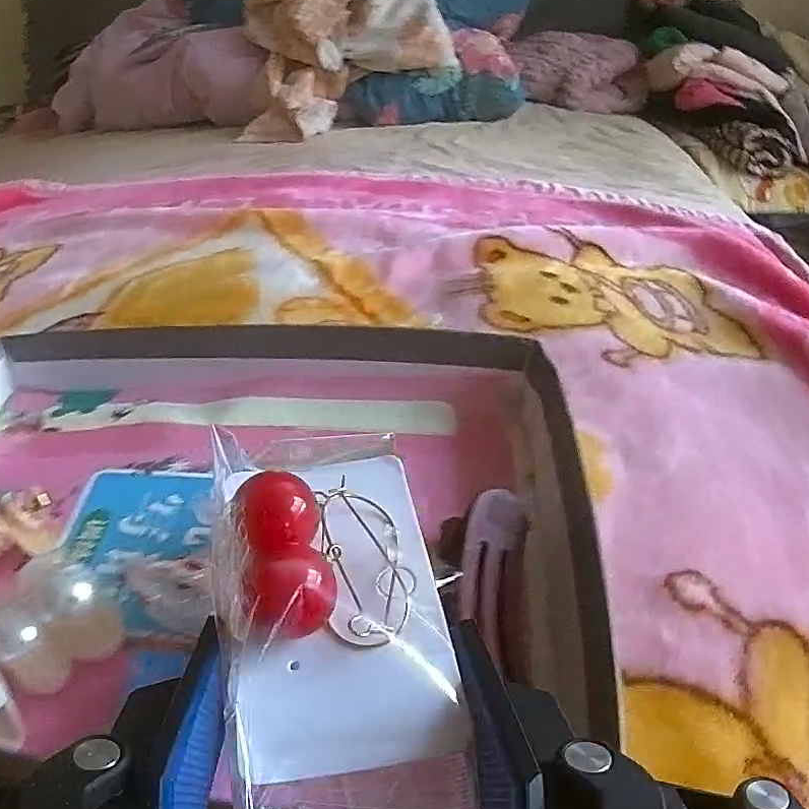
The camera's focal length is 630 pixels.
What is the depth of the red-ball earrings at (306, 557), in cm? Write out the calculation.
True size ≈ 3.0 cm
Edges: (249, 549), (412, 572)
Apparent size = √((412 − 249)² + (572 − 549)²) = 165 px
Depth = focal length × true size / apparent size = 630 × 3.0 / 165 = 11.5 cm
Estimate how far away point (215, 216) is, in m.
0.536
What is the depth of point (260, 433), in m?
0.297
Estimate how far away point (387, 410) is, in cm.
30.6
